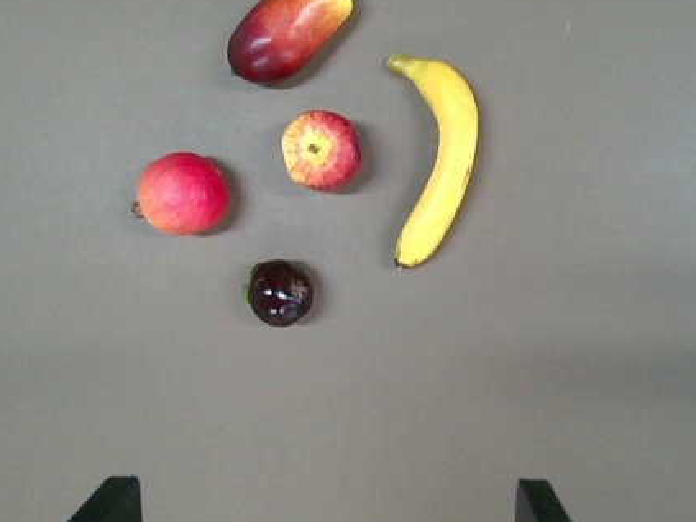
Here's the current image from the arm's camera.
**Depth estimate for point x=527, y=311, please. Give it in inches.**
approx. 23.0 in

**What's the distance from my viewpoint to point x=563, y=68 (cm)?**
approx. 56.5 cm

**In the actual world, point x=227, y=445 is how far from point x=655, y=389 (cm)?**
approx. 41.2 cm

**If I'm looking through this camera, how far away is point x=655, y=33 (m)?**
approx. 0.552 m

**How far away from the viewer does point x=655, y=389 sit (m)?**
approx. 0.571 m

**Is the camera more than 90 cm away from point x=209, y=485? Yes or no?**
no

